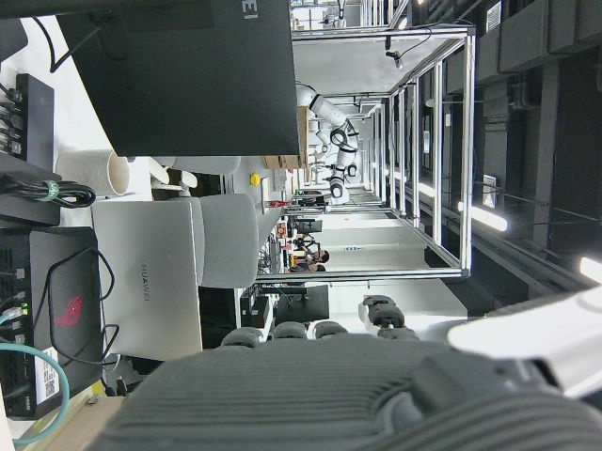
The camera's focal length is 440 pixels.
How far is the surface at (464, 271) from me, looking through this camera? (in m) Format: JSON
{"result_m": 1.918}
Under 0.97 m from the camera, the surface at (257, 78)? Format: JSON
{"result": true}
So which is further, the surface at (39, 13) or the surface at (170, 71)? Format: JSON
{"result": "surface at (170, 71)"}
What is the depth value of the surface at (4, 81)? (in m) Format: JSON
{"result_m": 0.613}
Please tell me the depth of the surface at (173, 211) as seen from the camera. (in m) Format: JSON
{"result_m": 0.786}
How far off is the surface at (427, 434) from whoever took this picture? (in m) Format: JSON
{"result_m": 0.064}
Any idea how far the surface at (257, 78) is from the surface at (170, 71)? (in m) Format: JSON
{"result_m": 0.127}
